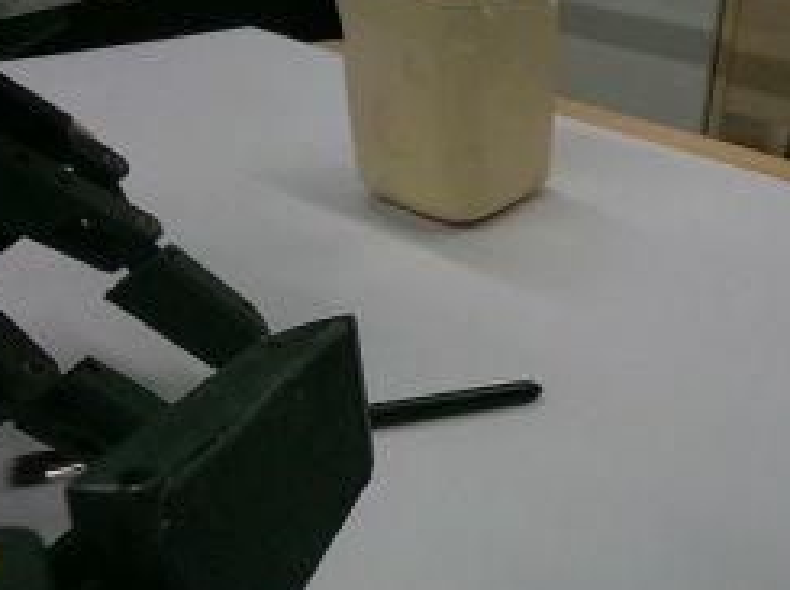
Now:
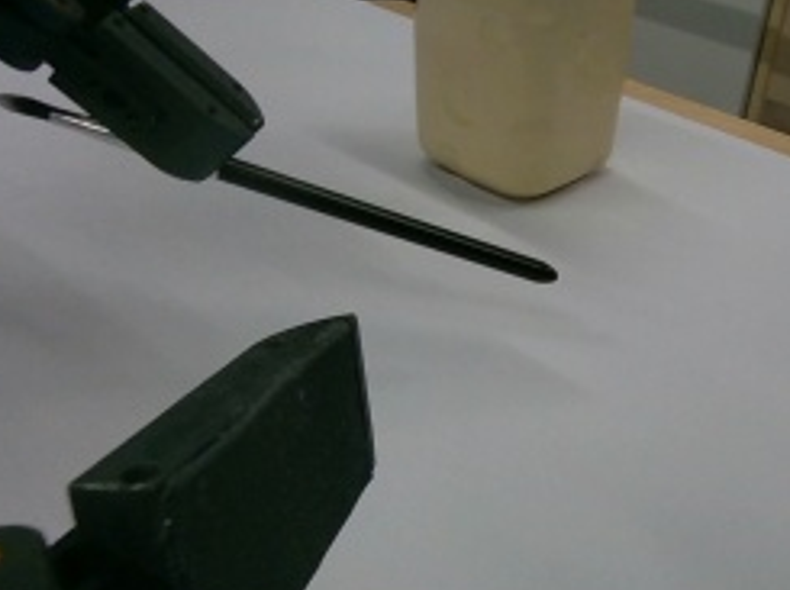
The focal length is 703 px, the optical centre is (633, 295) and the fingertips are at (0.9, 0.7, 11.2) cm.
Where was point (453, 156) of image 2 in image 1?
[391, 187]
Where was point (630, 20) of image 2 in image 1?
[561, 45]
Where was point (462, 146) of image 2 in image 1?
[399, 177]
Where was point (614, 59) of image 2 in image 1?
[541, 83]
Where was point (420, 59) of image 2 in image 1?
[352, 96]
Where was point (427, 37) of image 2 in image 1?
[356, 74]
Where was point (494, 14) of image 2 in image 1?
[417, 48]
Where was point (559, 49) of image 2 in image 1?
[483, 78]
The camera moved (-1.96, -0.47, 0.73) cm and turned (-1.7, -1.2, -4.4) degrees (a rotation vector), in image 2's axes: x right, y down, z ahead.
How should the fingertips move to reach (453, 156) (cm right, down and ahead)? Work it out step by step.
Same point in image 1: (391, 187)
Lens distortion: small
With the camera's turn undone = (391, 187) rotated by (1.7, 1.2, 4.4) degrees = (416, 149)
Disparity in x = 416 − 453 = -37 px
Pixels from centre = 416 − 633 = -217 px
Depth = (focal length × move right − pixels from centre × move ahead) ÷ disparity = (703 × (-1.96) − (-217) × 0.73) ÷ (-37) = (-1377.88 − (-158.41)) ÷ (-37) = -1219.47 ÷ (-37) = 33.0 cm
Right of the camera = (x − centre x) × depth ÷ focal length = (453 − 633) × 33.0 ÷ 703 = -8.4 cm
Down from the camera = (y − centre y) × depth ÷ focal length = (156 − 295) × 33.0 ÷ 703 = -6.5 cm
From the fingertips = (right, down, depth) − fingertips = (-8.4, -6.5, 33.0) − (0.9, 0.7, 11.2) = (-9.3, -7.2, 21.8) cm
Between the fingers? no
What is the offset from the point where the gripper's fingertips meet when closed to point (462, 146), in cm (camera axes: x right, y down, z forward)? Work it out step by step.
Same point in image 1: (399, 177)
Lens distortion: small
With the camera's turn undone = (399, 177) rotated by (1.7, 1.2, 4.4) degrees = (424, 139)
Disparity in x = 424 − 462 = -38 px
Pixels from centre = 424 − 633 = -209 px
Depth = (focal length × move right − pixels from centre × move ahead) ÷ disparity = (703 × (-1.96) − (-209) × 0.73) ÷ (-38) = (-1377.88 − (-152.57)) ÷ (-38) = -1225.31 ÷ (-38) = 32.2 cm
Right of the camera = (x − centre x) × depth ÷ focal length = (462 − 633) × 32.2 ÷ 703 = -7.8 cm
Down from the camera = (y − centre y) × depth ÷ focal length = (146 − 295) × 32.2 ÷ 703 = -6.8 cm
From the fingertips = (right, down, depth) − fingertips = (-7.8, -6.8, 32.2) − (0.9, 0.7, 11.2) = (-8.7, -7.5, 21.0) cm
Between the fingers? no
